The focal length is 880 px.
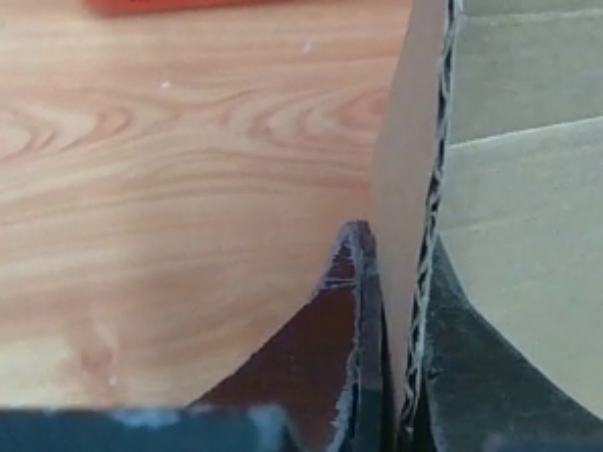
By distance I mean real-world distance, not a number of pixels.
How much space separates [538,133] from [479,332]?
5.4 centimetres

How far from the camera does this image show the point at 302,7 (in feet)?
1.28

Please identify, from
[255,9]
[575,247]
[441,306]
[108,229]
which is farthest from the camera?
[255,9]

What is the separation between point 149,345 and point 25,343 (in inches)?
1.70

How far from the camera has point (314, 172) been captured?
37.1 cm

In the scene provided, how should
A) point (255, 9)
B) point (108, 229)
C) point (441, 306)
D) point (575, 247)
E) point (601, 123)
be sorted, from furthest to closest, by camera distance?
point (255, 9) → point (108, 229) → point (575, 247) → point (601, 123) → point (441, 306)

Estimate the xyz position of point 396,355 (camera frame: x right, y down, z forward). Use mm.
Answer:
(10, 14, 94)

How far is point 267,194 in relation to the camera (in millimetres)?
365

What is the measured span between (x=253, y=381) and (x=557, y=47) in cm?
6.8

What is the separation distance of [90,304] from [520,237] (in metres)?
0.21

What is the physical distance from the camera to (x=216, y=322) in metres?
0.35

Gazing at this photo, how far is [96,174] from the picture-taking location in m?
0.35

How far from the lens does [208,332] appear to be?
13.59 inches

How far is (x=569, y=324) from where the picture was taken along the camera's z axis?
0.22 metres

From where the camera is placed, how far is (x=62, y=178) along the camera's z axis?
0.35 metres

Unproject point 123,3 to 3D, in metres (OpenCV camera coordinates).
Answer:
(-0.070, -0.089, 0.352)

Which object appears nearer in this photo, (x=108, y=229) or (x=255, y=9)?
(x=108, y=229)

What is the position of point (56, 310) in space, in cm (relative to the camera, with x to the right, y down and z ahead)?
(-8.8, 3.0, 33.7)

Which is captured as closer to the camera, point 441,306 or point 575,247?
point 441,306

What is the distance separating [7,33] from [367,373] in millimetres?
315

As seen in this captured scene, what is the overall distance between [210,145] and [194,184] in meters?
0.02

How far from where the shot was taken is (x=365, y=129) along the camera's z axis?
0.38m
